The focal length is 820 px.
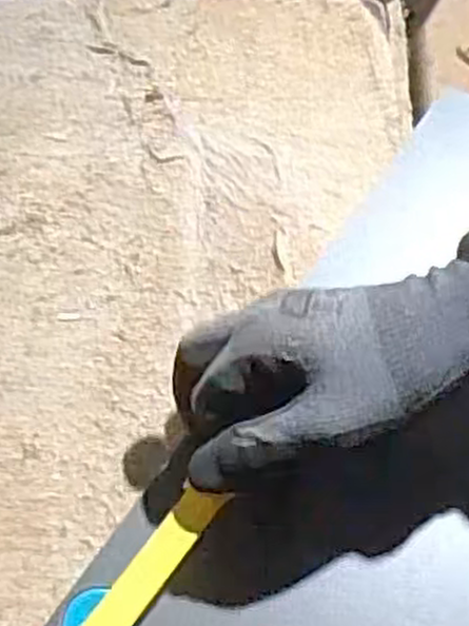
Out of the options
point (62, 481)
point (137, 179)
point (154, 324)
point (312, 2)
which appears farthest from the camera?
point (312, 2)

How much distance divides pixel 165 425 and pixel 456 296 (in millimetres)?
185

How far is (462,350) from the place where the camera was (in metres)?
0.33

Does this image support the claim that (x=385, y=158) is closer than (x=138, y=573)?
No

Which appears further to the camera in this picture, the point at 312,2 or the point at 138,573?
the point at 312,2

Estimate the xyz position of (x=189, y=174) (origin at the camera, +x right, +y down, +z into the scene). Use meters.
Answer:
(-0.029, -0.088, 0.531)

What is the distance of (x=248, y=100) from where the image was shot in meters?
0.57

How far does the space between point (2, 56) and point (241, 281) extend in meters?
0.25

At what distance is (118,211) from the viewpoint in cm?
52.0

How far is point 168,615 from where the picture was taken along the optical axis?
37.4cm

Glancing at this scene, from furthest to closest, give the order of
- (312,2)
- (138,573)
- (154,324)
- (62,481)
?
1. (312,2)
2. (154,324)
3. (62,481)
4. (138,573)

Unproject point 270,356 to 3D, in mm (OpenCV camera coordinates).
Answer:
(15, 18, 345)

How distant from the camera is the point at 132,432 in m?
0.45

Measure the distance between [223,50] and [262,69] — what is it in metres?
0.03

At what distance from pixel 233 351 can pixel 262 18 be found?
1.098ft

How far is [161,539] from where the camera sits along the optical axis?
360 millimetres

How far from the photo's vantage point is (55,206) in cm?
52.1

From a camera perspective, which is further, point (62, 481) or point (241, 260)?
point (241, 260)

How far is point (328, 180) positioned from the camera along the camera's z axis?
0.53 meters

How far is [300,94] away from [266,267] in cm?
14.1

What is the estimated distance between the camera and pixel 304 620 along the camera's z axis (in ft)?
1.25

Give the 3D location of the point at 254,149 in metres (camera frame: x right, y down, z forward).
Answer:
(0.013, -0.106, 0.544)

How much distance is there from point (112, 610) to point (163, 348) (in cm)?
16.4
